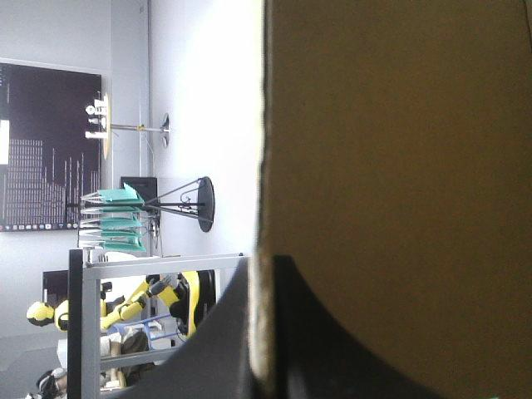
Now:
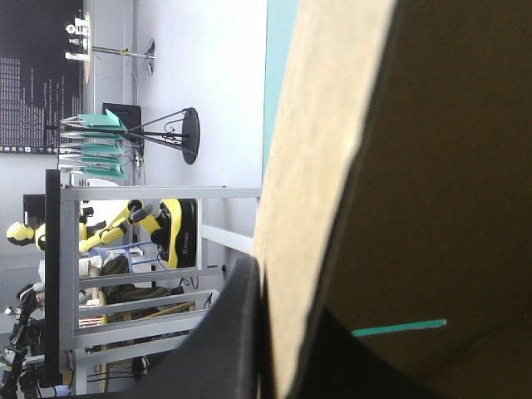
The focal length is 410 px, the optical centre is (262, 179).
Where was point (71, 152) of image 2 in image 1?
[90, 227]
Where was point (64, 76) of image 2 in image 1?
[84, 154]
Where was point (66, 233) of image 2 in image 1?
[88, 314]
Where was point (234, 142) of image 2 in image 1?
[249, 208]
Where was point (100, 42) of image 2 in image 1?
[118, 120]
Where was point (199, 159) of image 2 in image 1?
[214, 226]
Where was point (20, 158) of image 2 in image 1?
[41, 235]
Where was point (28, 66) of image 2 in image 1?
[50, 147]
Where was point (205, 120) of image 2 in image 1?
[219, 187]
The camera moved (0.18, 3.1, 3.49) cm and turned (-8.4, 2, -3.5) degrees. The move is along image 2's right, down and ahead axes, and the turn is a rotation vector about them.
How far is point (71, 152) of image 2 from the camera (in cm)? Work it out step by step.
In image 1: (90, 227)
Lens distortion: small
With the camera's turn undone = (90, 227) rotated by (8.4, -2, 3.5) degrees = (73, 156)
Disparity in y = 156 - 152 = 4 px, too small to triangulate
Depth ≈ 332.3 cm
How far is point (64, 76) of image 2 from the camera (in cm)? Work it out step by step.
In image 1: (84, 154)
Lens distortion: small
With the camera's turn undone = (84, 154) rotated by (8.4, -2, 3.5) degrees = (66, 80)
Disparity in y = 80 - 76 = 4 px, too small to triangulate
Depth ≈ 432.1 cm
